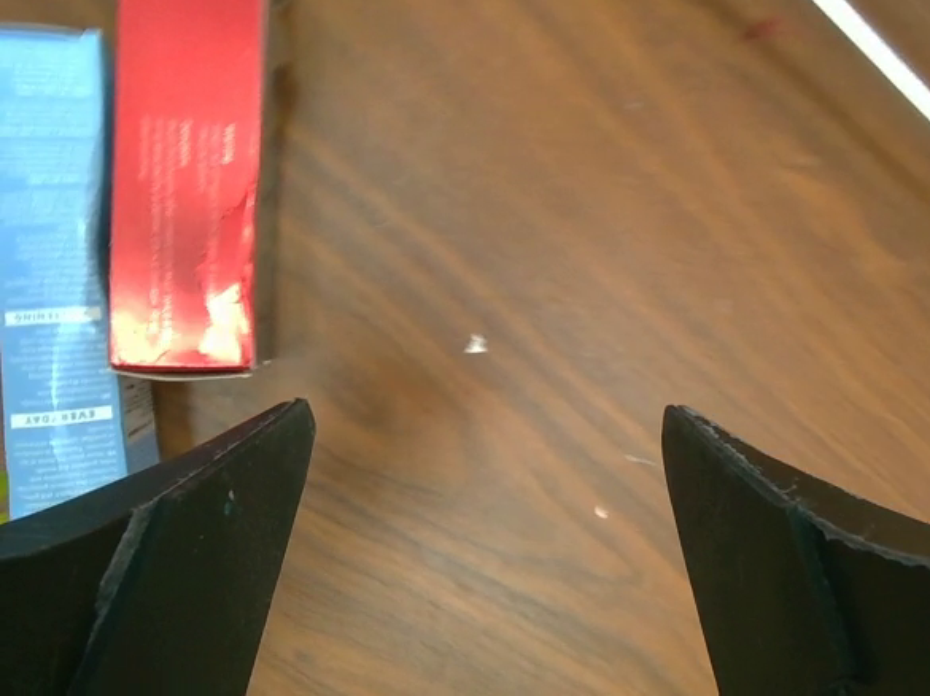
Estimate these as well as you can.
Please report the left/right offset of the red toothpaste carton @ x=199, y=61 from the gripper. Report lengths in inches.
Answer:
3.5 inches left.
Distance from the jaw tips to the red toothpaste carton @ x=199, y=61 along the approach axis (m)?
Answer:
~0.107 meters.
